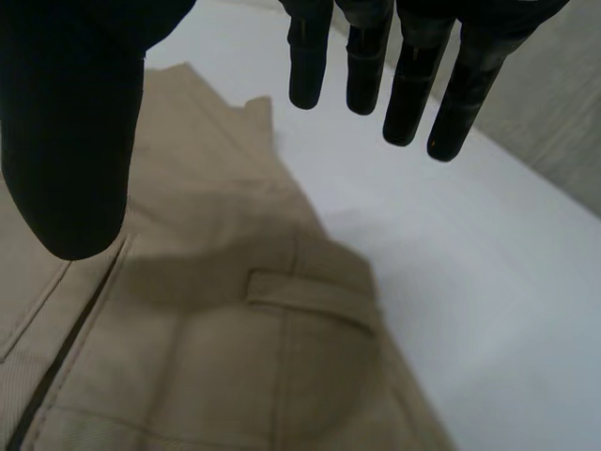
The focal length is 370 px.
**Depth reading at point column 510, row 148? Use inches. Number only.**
21

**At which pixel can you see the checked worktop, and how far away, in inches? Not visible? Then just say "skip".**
skip

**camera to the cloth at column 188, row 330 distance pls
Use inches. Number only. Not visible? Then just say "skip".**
8

